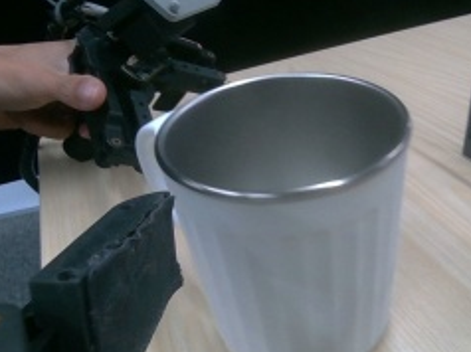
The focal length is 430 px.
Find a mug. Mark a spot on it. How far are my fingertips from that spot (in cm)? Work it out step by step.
Where the fingertips would meet: at (334, 208), depth ≈ 11.2 cm
Mug: at (293, 234), depth ≈ 12.7 cm
Ahead = object depth − fingertip depth = 12.7 − 11.2 = 1.5 cm
Right of the fingertips ≈ -1.1 cm
Down from the fingertips ≈ 0.8 cm
Distance = √(ahead² + right² + down²) = √(1.5² + (-1.1)² + 0.8²) = 2.0 cm
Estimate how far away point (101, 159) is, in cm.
24.3
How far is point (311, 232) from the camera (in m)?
0.128
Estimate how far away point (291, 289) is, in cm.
14.3
